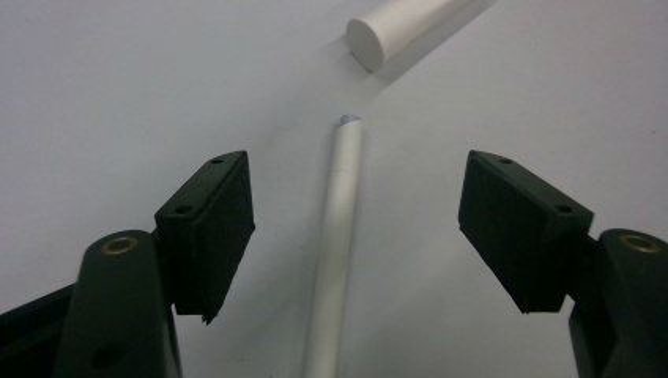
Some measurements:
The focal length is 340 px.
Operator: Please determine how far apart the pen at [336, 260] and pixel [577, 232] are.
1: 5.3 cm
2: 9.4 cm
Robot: 2
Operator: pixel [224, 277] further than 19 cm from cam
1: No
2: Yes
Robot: 1
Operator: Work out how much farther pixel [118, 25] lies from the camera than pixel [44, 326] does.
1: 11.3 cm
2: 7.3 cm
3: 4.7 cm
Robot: 1
